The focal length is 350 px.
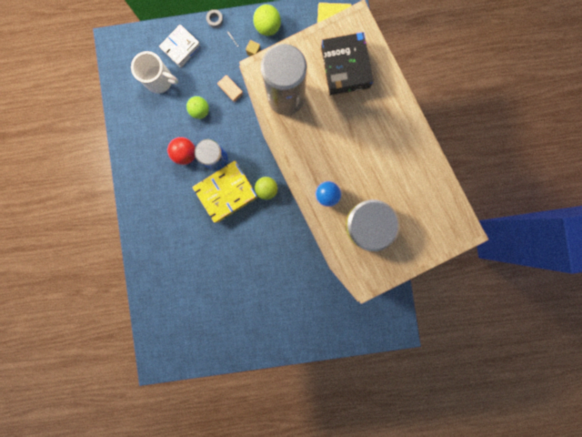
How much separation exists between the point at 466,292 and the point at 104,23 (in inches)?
96.19

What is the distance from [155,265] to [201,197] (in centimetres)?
26.3

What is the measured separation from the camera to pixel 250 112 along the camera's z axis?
3.559ft

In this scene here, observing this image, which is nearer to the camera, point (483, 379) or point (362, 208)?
point (362, 208)

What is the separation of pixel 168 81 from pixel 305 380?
155.9 centimetres

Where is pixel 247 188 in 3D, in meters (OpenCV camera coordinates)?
(-0.128, -0.088, 1.031)

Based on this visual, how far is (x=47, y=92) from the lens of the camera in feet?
6.231

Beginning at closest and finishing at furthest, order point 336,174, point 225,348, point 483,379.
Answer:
point 336,174 → point 225,348 → point 483,379

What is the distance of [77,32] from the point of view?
6.252 feet

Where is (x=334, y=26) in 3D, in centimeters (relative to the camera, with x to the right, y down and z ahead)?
(7.6, -33.7, 61.3)

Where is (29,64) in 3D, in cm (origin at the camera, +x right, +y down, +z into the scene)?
(-143.2, -84.4, 190.4)

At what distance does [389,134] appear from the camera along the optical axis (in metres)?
0.607

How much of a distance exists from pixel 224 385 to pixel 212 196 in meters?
1.260

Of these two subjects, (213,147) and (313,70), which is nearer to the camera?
(313,70)

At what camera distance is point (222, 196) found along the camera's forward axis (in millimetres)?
1031

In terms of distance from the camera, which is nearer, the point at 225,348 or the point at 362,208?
the point at 362,208

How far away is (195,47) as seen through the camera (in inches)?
42.32

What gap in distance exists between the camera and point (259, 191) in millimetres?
1021

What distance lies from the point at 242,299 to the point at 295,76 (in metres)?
0.751

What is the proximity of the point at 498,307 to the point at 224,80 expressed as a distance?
1.759 metres

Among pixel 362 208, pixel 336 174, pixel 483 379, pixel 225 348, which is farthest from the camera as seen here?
pixel 483 379

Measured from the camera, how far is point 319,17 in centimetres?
105.0

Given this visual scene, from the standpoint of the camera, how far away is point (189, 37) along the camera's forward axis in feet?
3.495
